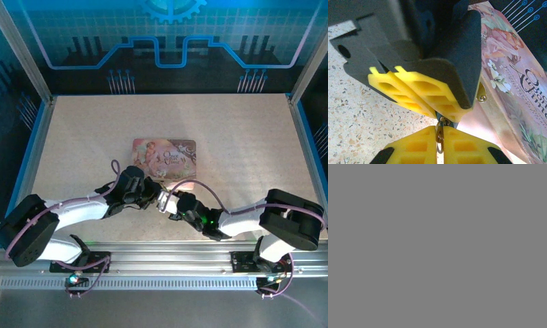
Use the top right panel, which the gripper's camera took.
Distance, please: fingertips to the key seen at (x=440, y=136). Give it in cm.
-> 1.7cm
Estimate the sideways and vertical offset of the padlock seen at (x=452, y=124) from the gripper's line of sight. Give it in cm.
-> right by 0.9cm, up by 0.4cm
